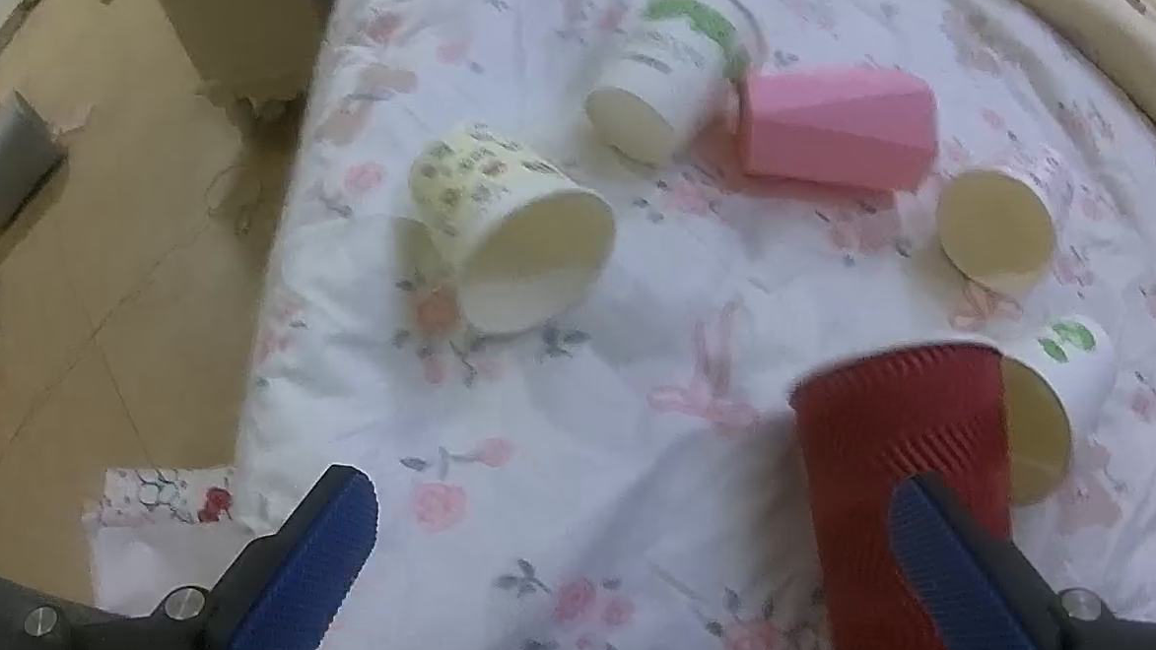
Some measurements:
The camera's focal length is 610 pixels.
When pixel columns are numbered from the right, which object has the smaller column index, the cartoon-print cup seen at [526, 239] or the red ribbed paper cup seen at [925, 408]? the red ribbed paper cup
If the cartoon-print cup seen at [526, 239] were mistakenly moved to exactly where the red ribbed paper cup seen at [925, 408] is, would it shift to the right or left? right
